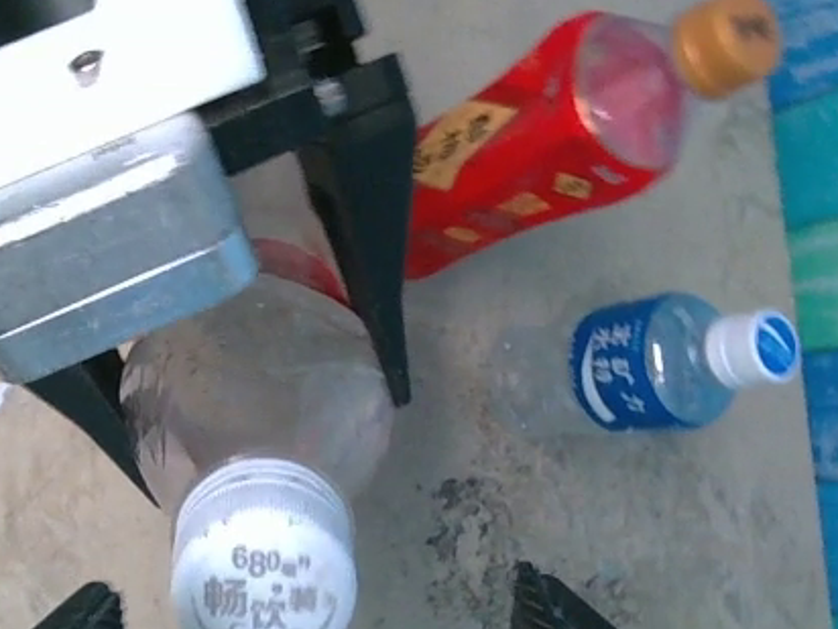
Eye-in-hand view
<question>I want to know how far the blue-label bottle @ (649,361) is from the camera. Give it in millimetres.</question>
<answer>347 mm.</answer>
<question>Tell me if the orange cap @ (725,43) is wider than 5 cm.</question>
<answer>no</answer>
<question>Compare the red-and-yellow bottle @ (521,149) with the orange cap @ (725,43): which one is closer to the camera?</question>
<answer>I'd say the orange cap.</answer>
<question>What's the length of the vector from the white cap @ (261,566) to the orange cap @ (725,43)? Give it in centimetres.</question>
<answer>Close to 21.7 cm.</answer>
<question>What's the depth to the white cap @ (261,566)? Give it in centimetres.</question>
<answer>About 12.2 cm from the camera.</answer>
